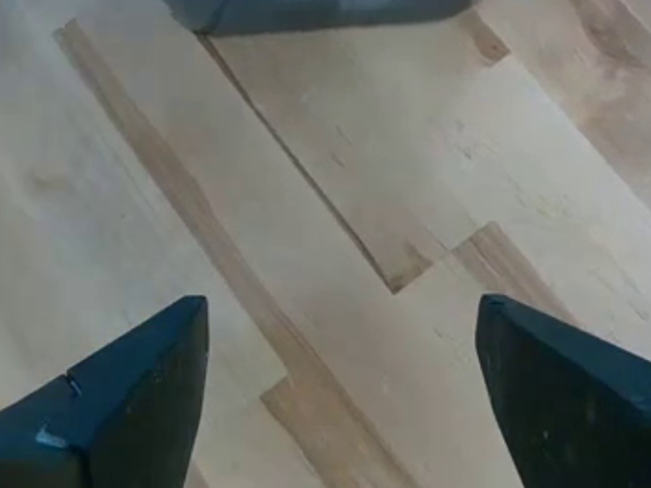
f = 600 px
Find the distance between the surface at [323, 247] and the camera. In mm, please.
211
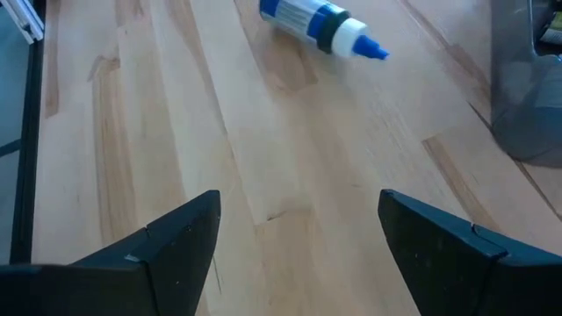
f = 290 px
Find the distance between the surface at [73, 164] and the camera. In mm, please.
261
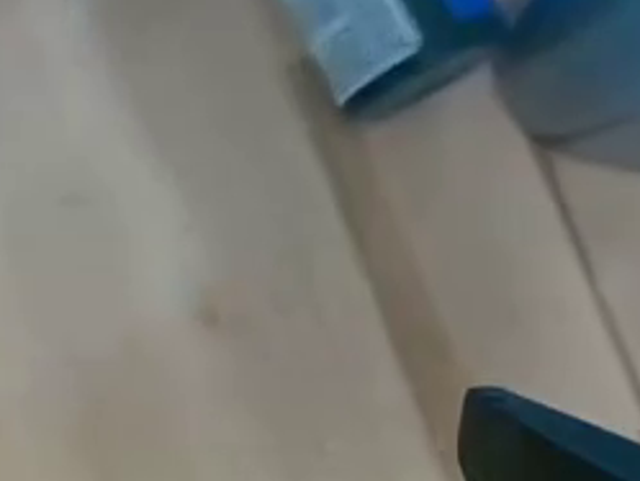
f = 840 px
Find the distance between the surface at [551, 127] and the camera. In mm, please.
187
